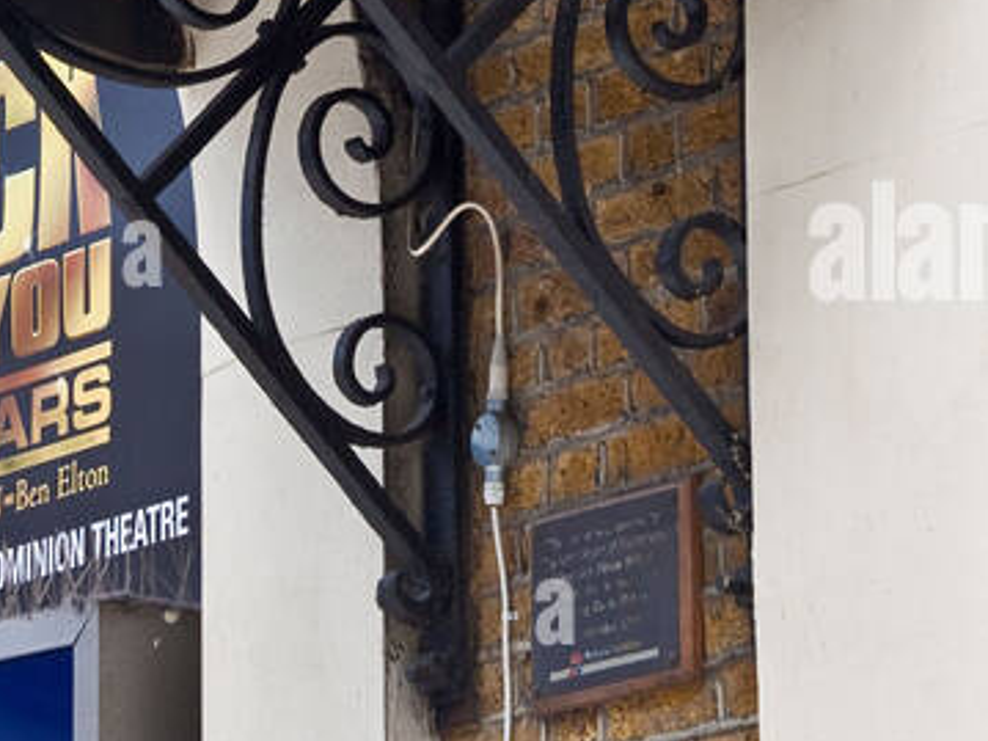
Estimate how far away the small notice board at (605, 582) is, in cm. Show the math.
Opposite edges: (615, 496), (615, 696)
Actual size ≈ 20.5 cm
Size in the image = 696 − 496 = 200 px
Focal length ≈ 4900 px
Distance from the camera = focal length × actual size ÷ size in the image = 4900 × 20.5 ÷ 200 = 502.2 cm
